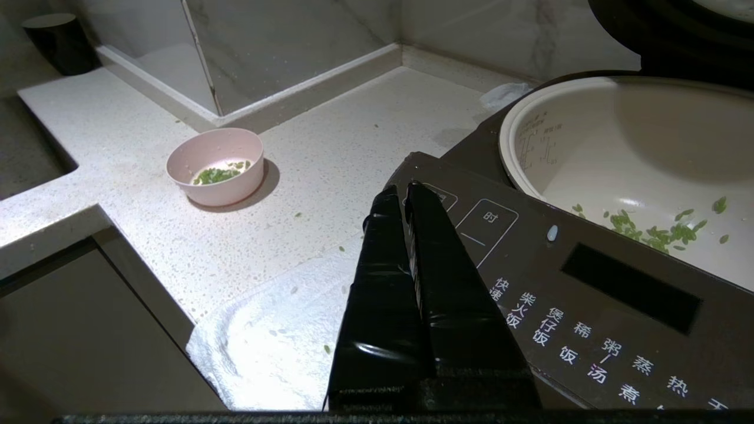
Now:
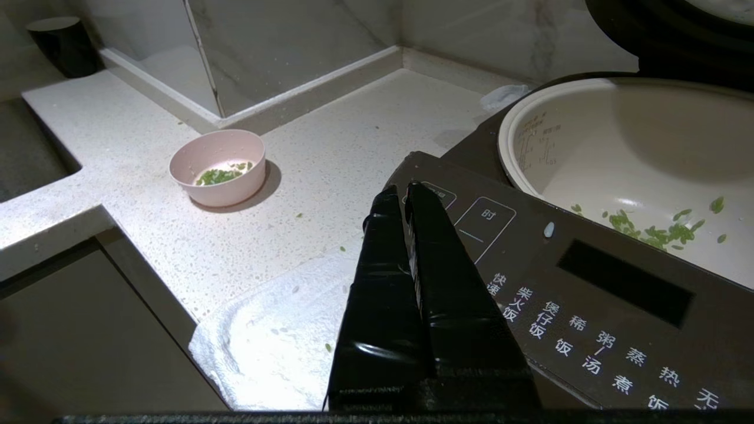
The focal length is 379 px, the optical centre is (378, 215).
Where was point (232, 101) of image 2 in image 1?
[230, 99]
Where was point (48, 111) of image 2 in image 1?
[44, 109]
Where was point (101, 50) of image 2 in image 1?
[98, 48]
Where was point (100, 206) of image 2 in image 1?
[96, 205]
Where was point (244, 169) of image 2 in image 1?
[242, 168]
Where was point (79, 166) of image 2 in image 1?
[75, 165]
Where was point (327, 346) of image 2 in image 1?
[326, 348]
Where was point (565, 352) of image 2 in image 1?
[570, 360]
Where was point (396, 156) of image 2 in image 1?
[396, 155]
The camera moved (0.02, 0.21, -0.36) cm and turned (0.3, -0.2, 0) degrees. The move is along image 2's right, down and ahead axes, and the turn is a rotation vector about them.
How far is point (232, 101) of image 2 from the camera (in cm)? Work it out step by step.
In image 1: (230, 99)
Lens distortion: small
With the camera's turn undone = (230, 99) rotated by (-0.3, 0.2, 0) degrees = (232, 101)
Disparity in x = 232 - 232 = 0 px, too small to triangulate
Depth by eye ~ 55.0 cm
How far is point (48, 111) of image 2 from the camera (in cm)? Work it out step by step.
In image 1: (44, 109)
Lens distortion: small
With the camera's turn undone = (44, 109) rotated by (-0.3, 0.2, 0) degrees = (47, 111)
Disparity in x = 47 - 48 = -1 px, too small to triangulate
Depth by eye ~ 68.0 cm
